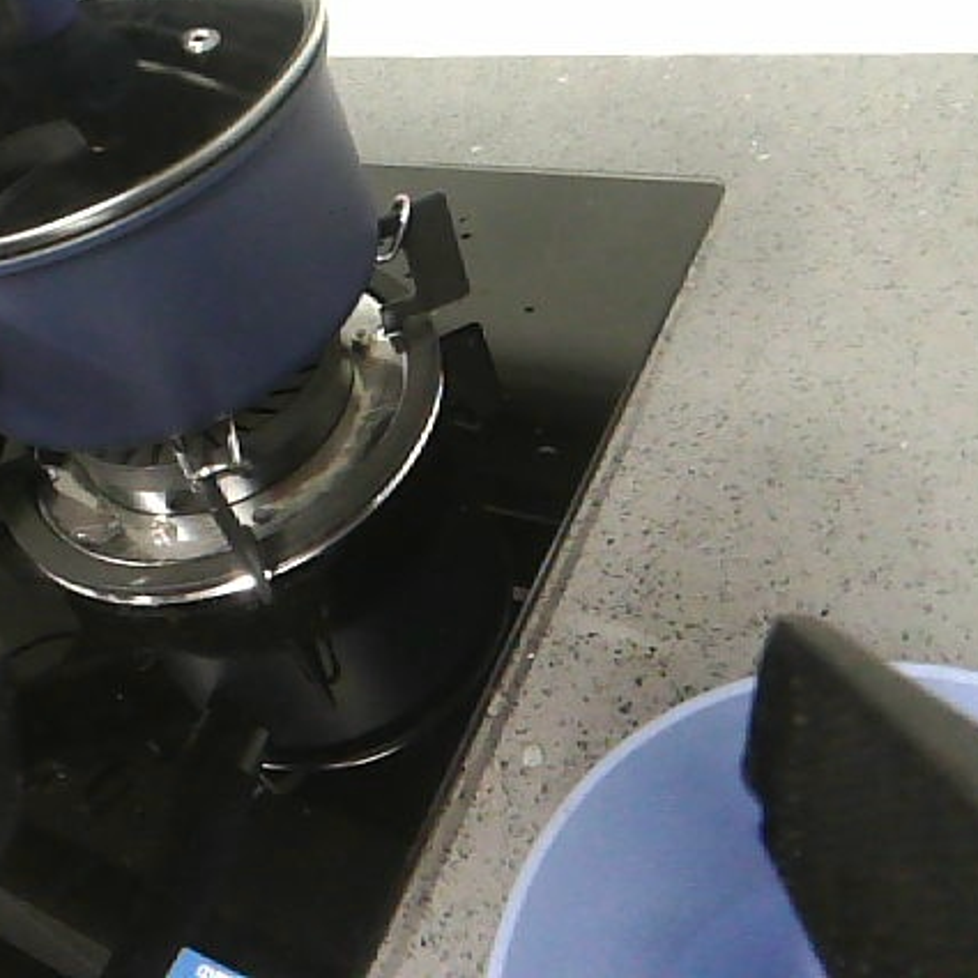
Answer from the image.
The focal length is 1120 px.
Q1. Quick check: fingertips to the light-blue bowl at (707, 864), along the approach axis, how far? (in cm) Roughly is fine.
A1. 10 cm.

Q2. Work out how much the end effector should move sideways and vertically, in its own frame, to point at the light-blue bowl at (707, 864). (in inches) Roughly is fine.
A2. 3 in to the right and 4 in down.

